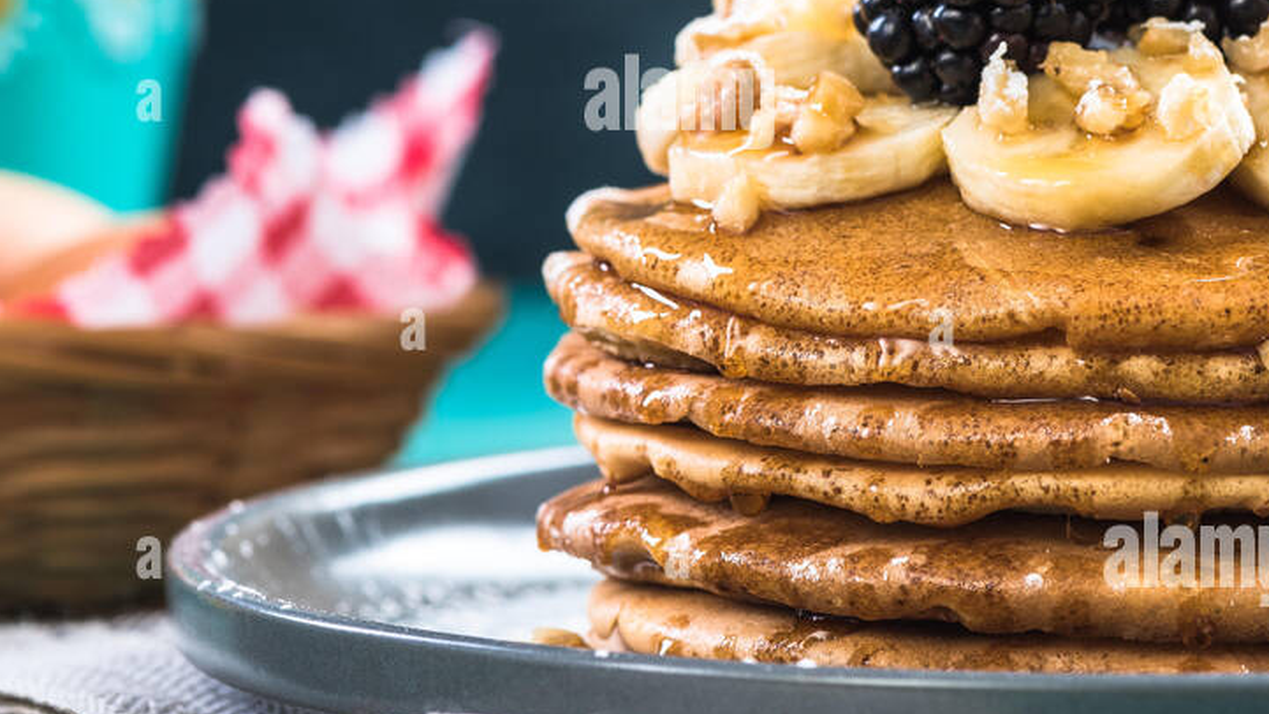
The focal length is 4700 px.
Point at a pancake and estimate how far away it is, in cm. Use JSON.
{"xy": [1134, 574], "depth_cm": 49.4}
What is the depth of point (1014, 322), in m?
0.493
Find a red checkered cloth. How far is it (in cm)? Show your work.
Pixel: (307, 217)
Edge pixels: (29, 308), (476, 129)
Apparent size = √((476 - 29)² + (308 - 129)²) = 482 px
Physical size ≈ 6.7 cm
Distance = focal length × physical size / apparent size = 4700 × 6.7 / 482 = 65.3 cm
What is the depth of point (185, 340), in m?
0.621
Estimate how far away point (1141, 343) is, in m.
0.493
